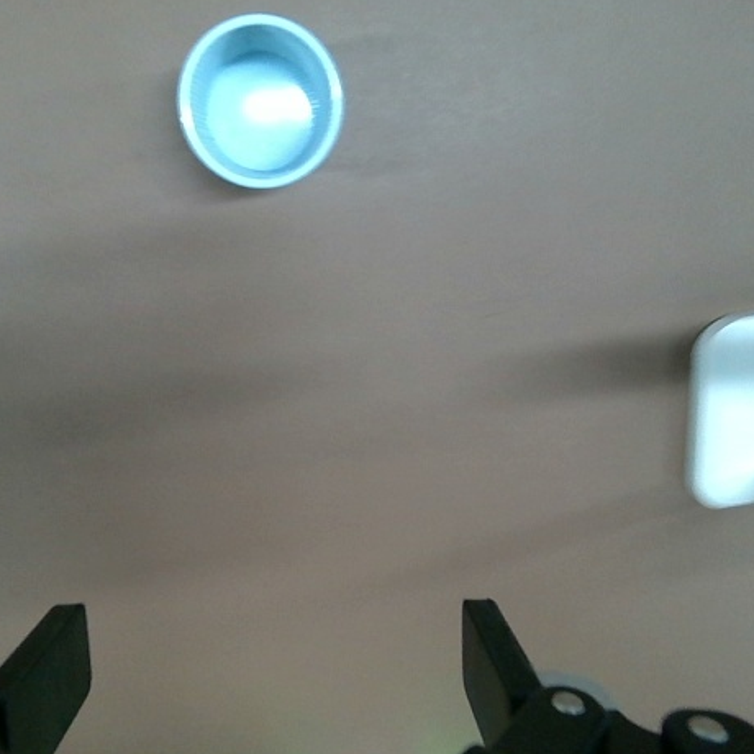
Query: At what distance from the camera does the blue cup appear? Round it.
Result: 0.43 metres
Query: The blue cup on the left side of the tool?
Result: Yes
